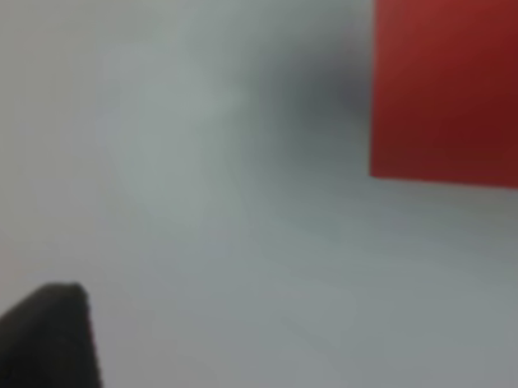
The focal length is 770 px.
Aligning with the red cube at (471, 82). Lateral correction? Vertical correction?
Answer: 0.9 inches to the right, 0.8 inches up
Teleop check — nudging the hand 0.89 inches forward, would it still be short of the red cube at (471, 82)? (yes/no)
Answer: yes
